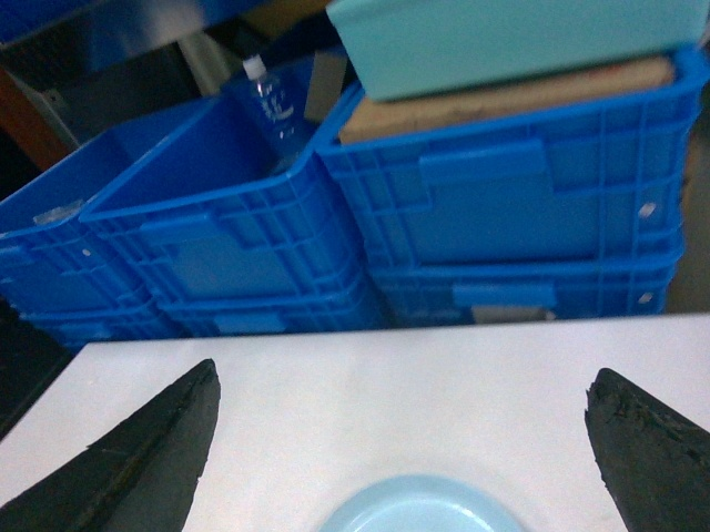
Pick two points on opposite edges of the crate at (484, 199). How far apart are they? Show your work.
Physical size: about 28.9 cm
Opposite edges: (362, 231), (684, 148)
Apparent size = sqrt((684 - 362)^2 + (231 - 148)^2) = 333 px
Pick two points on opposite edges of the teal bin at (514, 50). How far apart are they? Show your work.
Physical size: about 27.5 cm
Opposite edges: (347, 50), (662, 50)
Apparent size = 662 - 347 = 315 px
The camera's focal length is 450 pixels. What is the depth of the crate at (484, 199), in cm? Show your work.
Depth = focal length * physical size / apparent size = 450 * 28.9 / 333 = 39.1 cm
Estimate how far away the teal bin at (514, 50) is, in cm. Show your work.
Depth = focal length * physical size / apparent size = 450 * 27.5 / 315 = 39.3 cm
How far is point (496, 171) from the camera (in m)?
0.372
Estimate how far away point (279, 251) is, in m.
0.480
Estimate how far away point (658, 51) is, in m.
0.363
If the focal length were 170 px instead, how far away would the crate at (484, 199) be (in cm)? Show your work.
Depth = focal length * physical size / apparent size = 170 * 28.9 / 333 = 14.8 cm
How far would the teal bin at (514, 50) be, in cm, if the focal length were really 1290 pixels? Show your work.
Depth = focal length * physical size / apparent size = 1290 * 27.5 / 315 = 112.6 cm
